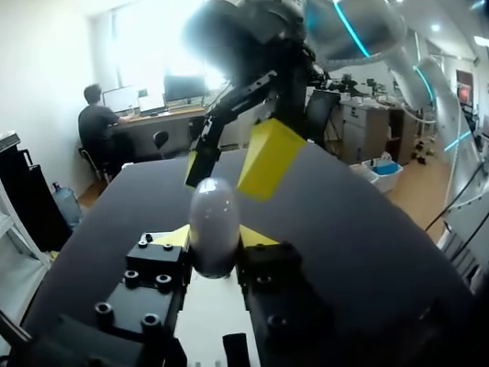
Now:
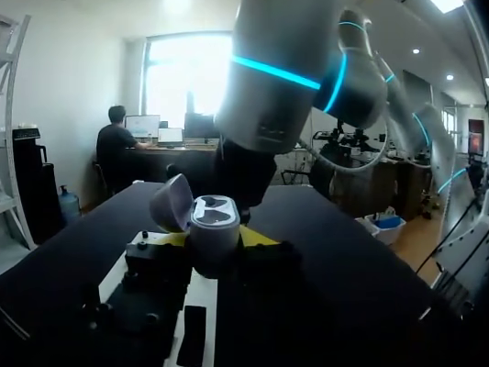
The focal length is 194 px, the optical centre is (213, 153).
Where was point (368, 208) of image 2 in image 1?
[364, 154]
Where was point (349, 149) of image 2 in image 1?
[338, 94]
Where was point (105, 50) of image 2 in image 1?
[69, 32]
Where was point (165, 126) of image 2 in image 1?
[145, 94]
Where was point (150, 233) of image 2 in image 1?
[152, 235]
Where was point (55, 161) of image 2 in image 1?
[41, 160]
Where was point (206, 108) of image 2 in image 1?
[183, 69]
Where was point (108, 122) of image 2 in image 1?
[86, 104]
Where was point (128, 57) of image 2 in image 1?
[95, 33]
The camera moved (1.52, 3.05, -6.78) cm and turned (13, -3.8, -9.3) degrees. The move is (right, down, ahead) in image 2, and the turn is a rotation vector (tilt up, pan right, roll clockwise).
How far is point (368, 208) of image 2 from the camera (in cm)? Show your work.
Same point in image 1: (364, 154)
Lens distortion: too large to triangulate
Depth ≈ 123.1 cm
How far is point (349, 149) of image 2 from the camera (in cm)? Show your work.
Same point in image 1: (338, 94)
Lens distortion: too large to triangulate
Depth ≈ 158.8 cm
